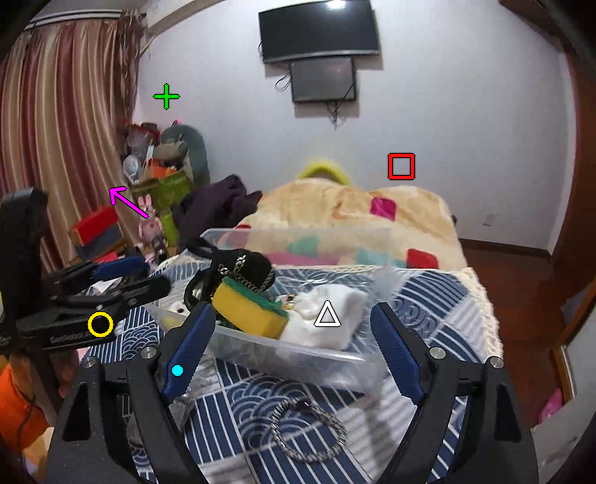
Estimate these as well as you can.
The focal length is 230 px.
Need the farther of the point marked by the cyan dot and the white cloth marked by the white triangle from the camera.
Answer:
white cloth marked by the white triangle
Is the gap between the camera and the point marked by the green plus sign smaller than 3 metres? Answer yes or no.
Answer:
Yes.
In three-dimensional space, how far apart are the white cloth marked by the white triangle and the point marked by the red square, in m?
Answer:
1.43
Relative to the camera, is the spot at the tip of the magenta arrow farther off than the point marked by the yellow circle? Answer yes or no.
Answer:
Yes.
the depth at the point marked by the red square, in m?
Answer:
1.30
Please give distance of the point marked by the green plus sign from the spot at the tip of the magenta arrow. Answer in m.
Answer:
0.92
